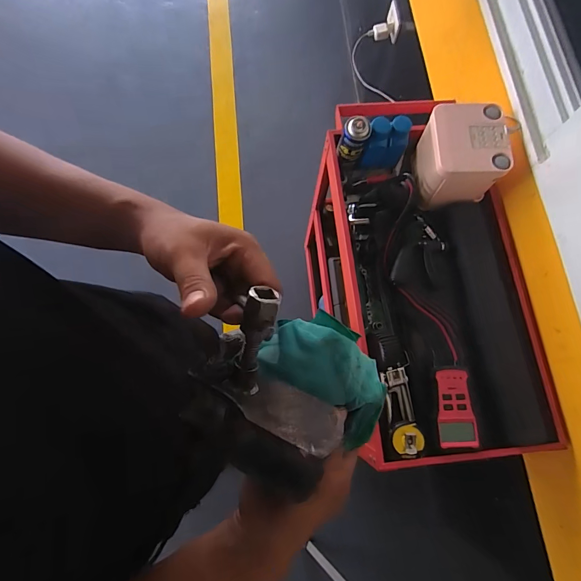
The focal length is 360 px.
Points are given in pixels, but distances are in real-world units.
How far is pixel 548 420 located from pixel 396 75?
1.190 m

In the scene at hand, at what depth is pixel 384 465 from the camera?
2.033 feet

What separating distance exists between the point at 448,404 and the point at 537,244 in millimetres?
346

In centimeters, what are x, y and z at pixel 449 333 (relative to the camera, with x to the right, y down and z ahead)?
(30.1, 8.2, 67.8)

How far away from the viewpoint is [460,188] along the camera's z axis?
0.716m

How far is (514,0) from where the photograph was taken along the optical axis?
0.802m

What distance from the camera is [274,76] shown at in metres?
1.762

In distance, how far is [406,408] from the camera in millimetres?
664

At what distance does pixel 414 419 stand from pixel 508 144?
1.786 ft

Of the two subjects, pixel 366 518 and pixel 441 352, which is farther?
pixel 366 518

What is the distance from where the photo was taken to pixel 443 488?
1091mm

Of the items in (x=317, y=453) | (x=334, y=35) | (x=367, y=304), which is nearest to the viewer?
(x=317, y=453)

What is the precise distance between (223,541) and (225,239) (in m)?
0.248

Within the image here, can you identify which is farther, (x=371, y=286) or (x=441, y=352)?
(x=371, y=286)

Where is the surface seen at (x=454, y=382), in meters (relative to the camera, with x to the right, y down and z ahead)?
(0.295, 0.166, 0.645)

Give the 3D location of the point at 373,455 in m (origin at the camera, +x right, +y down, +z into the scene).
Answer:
(0.149, 0.296, 0.640)

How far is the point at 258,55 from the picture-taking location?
180.7 centimetres

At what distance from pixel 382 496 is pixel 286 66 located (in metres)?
1.928

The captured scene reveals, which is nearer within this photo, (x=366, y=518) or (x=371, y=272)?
(x=371, y=272)

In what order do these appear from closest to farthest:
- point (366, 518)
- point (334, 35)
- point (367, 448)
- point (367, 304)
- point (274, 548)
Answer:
point (274, 548) → point (367, 448) → point (367, 304) → point (366, 518) → point (334, 35)

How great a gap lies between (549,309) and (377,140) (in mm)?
454

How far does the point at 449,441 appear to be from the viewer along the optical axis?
0.623 m

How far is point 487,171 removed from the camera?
0.658 metres
